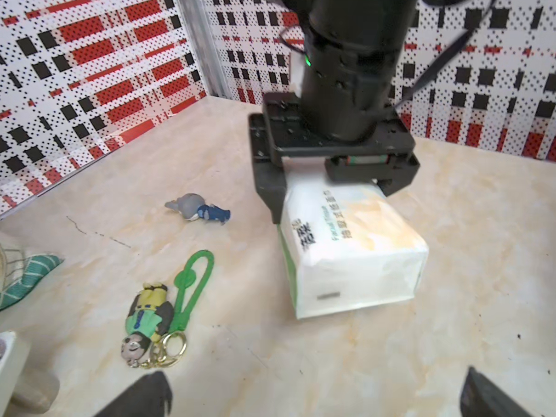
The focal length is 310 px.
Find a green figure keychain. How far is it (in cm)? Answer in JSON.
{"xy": [186, 278], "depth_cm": 32.2}
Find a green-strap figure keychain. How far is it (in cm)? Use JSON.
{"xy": [149, 333], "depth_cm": 27.0}
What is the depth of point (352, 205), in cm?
21.8
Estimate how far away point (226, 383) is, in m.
0.25
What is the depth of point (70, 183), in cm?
49.7
